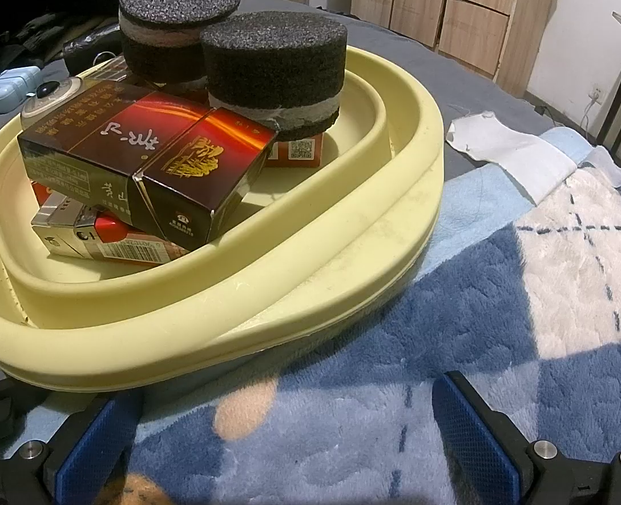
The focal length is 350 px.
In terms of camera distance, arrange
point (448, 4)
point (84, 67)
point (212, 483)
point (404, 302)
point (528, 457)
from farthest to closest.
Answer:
1. point (448, 4)
2. point (84, 67)
3. point (404, 302)
4. point (212, 483)
5. point (528, 457)

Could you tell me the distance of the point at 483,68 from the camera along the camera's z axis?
135.1 centimetres

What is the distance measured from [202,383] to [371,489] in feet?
0.224

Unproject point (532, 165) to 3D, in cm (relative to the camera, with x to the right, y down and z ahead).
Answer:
(15.2, -6.1, 20.6)

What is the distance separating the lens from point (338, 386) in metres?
0.118

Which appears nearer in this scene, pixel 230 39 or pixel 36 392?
pixel 36 392

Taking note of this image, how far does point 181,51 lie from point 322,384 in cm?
18.7

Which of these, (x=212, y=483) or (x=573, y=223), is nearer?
(x=212, y=483)

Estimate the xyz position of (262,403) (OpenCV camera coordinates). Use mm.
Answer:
(-16, 51, 113)

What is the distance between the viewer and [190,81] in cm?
18.9

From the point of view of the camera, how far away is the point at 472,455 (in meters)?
0.086

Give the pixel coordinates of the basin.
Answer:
(169, 341)

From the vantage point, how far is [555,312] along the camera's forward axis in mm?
137

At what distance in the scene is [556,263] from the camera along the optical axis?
6.15 inches

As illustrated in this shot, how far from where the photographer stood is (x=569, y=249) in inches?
6.41

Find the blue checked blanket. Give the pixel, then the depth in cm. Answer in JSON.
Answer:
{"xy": [540, 341], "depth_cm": 12.9}

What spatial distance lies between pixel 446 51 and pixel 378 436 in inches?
71.70

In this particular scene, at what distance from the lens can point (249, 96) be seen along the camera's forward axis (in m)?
0.149

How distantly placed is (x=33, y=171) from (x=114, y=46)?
0.278m
